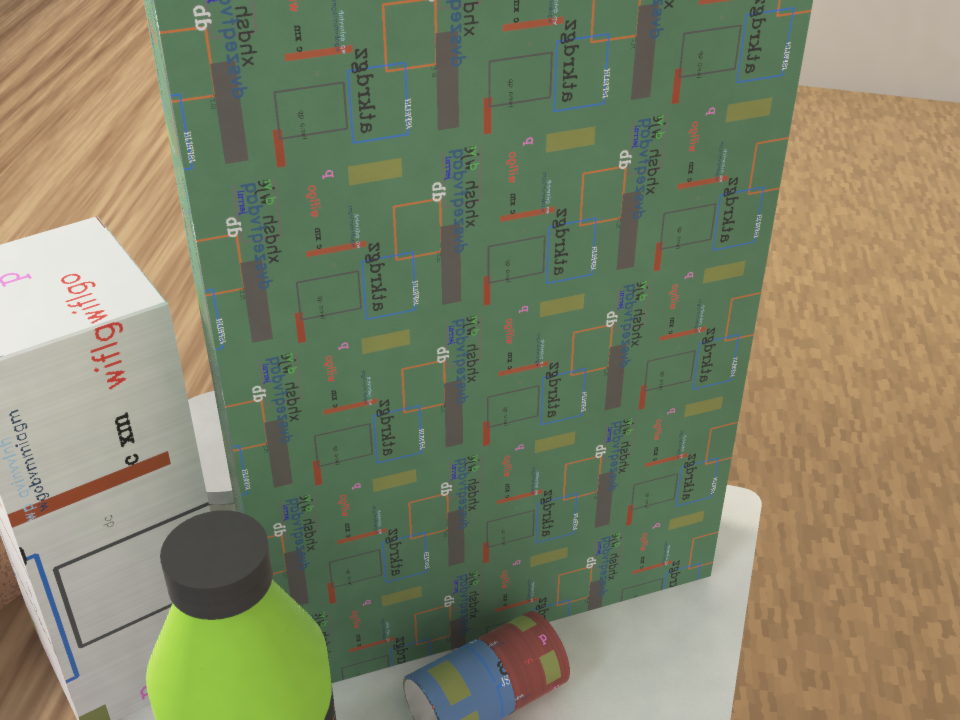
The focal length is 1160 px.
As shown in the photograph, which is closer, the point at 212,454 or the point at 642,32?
the point at 642,32

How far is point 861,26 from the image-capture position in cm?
281.3

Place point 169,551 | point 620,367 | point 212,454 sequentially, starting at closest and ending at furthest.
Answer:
point 169,551 < point 620,367 < point 212,454

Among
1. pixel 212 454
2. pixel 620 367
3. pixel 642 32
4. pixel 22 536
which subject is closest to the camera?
pixel 642 32

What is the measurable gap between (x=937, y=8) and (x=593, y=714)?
267.3 centimetres

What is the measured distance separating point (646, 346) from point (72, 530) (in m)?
0.221

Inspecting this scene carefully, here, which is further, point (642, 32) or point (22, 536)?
point (22, 536)

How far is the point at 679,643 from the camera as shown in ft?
1.674

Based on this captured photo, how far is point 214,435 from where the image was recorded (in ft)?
1.861

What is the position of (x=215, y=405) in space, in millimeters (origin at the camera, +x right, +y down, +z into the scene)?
(-134, 23, 586)

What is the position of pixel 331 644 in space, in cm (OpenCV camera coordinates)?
(-6.1, 11.7, 47.8)

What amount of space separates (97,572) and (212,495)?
108mm

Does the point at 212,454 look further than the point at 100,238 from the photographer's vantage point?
Yes

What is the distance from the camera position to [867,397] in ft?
6.395

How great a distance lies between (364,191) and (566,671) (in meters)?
0.226

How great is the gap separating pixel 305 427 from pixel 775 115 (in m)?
0.195

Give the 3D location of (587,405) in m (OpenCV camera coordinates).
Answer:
(0.041, 0.018, 0.447)

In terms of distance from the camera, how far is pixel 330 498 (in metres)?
0.430

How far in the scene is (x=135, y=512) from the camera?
42.6 cm

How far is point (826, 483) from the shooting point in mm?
1784

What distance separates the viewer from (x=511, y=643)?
0.469 m

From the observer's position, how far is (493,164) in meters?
0.369

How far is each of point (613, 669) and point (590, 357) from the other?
0.151 metres
